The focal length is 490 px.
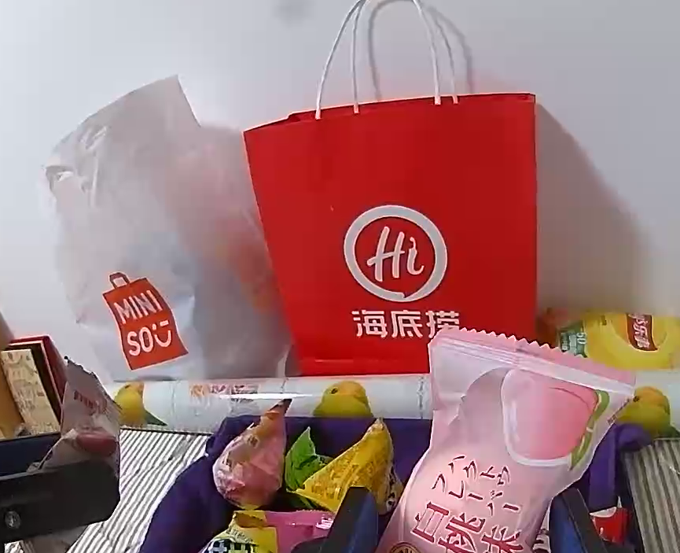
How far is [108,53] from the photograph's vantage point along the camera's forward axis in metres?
0.50

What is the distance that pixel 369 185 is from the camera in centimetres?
36.8

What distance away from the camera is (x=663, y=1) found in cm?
31.7

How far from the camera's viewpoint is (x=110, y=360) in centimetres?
50.2

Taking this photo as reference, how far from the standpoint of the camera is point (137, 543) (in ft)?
1.14

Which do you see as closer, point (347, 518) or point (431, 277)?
point (347, 518)

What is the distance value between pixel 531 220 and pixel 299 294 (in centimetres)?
20.6

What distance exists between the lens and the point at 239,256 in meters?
0.46

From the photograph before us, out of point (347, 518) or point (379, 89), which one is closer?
point (347, 518)

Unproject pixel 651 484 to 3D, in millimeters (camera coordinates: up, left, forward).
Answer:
(-155, -235, 290)

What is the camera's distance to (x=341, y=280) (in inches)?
16.29

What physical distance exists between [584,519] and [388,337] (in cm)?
34.3

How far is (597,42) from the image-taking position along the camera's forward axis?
0.36 meters

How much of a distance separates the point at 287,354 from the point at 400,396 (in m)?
0.16

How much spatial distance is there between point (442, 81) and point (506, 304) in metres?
0.21

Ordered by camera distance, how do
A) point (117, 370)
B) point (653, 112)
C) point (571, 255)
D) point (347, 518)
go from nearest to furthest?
point (347, 518) < point (653, 112) < point (571, 255) < point (117, 370)

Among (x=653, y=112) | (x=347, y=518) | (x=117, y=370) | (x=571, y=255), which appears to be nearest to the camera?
(x=347, y=518)

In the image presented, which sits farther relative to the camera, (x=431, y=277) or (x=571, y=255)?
(x=571, y=255)

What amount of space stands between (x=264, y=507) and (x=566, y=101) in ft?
1.41

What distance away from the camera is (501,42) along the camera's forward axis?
0.39m

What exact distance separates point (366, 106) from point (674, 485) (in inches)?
16.64

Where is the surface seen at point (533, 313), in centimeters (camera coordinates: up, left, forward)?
(-2.8, -15.7, 37.3)

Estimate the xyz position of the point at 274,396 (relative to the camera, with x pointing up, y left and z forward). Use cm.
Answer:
(-10.1, 5.9, 41.1)
